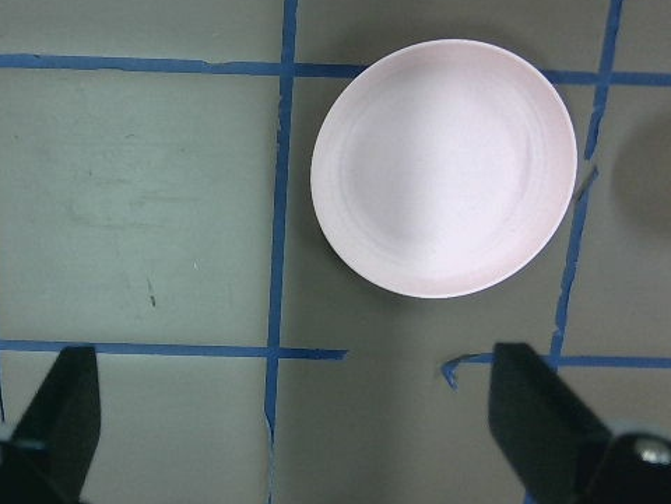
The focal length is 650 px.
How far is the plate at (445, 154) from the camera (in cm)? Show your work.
Actual size ≈ 19.5 cm
Edge pixels: (348, 264), (538, 73)
Apparent size = sqrt((538 - 348)^2 + (264 - 73)^2) = 269 px
Depth = focal length * actual size / apparent size = 650 * 19.5 / 269 = 47.1 cm
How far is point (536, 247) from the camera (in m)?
0.500
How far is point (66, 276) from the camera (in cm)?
53.5
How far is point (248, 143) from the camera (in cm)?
50.6
